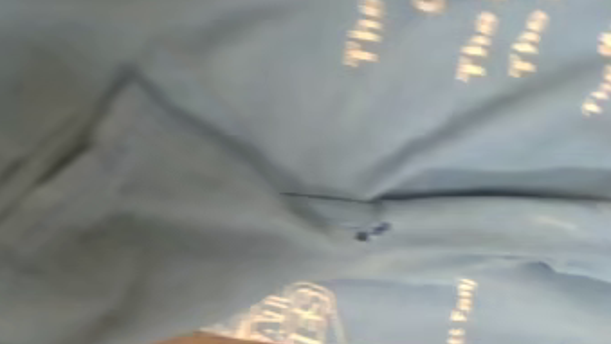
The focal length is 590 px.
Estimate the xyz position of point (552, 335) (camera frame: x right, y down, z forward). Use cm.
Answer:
(10.6, 7.2, 25.7)

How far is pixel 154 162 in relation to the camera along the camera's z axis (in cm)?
20.7

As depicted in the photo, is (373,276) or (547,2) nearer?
(547,2)

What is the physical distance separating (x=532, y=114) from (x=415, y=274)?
7.4cm

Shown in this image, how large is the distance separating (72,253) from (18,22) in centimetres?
7.9

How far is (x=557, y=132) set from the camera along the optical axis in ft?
0.76

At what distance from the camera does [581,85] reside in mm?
227

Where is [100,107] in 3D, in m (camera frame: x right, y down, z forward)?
(-0.071, -0.022, 0.200)

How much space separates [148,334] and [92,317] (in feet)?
0.07

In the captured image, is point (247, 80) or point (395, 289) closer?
point (247, 80)

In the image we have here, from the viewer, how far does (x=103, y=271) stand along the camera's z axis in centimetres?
20.3

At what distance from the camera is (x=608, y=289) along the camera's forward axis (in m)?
0.26

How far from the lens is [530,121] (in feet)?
0.74

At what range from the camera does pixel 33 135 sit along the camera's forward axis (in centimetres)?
19.8

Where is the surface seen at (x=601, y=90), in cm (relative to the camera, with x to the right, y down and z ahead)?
(10.8, -2.9, 23.0)

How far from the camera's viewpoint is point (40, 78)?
19.4 centimetres

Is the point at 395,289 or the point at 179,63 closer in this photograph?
the point at 179,63

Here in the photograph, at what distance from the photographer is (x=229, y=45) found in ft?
0.67

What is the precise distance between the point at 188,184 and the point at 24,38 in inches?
2.87

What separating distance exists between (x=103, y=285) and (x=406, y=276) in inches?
4.64

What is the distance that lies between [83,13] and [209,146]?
0.06 metres
